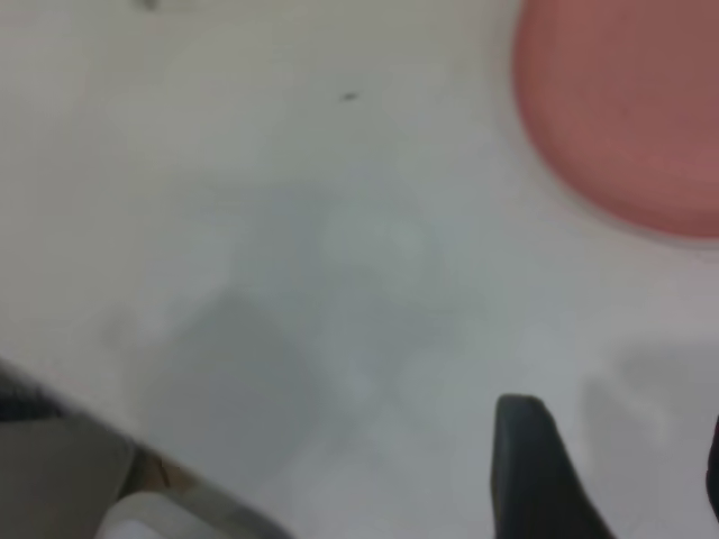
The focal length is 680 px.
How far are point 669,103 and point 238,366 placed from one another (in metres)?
0.278

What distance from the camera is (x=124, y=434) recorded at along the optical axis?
429 mm

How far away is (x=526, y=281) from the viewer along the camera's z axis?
0.367m

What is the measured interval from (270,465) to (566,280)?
19.6cm

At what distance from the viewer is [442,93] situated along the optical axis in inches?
15.68

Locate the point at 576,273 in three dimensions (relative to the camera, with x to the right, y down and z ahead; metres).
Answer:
(0.117, -0.001, 0.359)

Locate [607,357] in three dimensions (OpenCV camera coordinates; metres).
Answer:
(0.128, 0.042, 0.348)

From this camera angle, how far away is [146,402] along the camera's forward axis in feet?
1.403

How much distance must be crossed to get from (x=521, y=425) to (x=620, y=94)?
11.92 inches

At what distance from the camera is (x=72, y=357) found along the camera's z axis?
44.9 cm

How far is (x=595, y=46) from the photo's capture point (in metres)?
0.372

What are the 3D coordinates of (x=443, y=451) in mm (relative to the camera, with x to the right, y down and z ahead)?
(48, 95, 367)

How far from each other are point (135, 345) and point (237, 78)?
7.22 inches

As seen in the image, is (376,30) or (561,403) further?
(376,30)

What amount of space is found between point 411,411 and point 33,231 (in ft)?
0.952

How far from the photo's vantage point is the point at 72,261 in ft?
1.509

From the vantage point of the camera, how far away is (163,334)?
0.431 m

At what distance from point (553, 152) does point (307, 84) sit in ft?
0.513

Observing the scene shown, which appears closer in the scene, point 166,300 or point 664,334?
point 664,334

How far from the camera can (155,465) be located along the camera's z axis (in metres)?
0.420

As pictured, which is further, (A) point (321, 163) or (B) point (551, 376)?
(A) point (321, 163)
